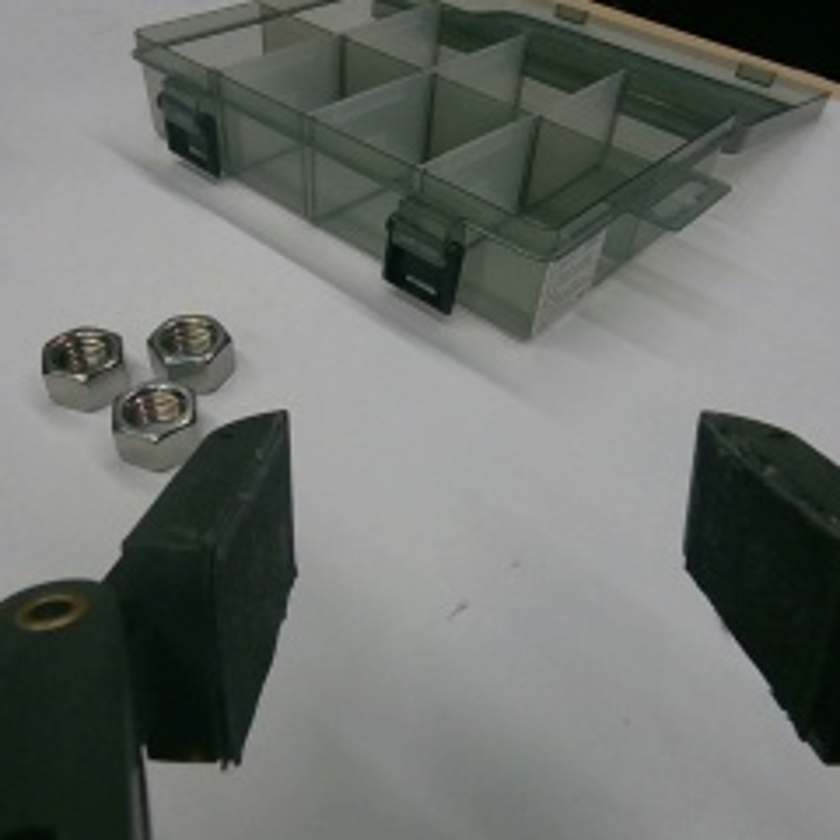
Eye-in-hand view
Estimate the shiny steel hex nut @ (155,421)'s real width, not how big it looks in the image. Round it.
Looks like 0.02 meters.
